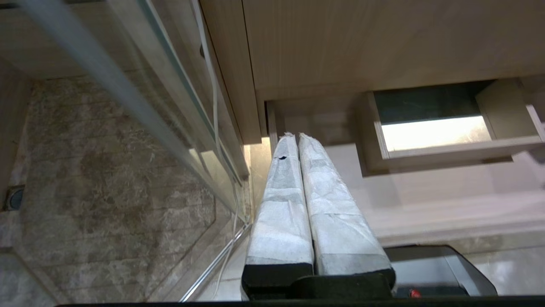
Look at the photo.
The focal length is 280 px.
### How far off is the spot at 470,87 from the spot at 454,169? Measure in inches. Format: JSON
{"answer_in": 10.9}

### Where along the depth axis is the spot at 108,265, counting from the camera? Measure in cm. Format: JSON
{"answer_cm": 90.1}

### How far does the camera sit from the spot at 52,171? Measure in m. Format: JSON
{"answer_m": 1.020}

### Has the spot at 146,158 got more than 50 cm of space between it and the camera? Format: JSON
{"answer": true}

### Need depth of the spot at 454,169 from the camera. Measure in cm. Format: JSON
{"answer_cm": 76.1}

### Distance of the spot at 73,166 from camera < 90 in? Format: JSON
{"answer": true}

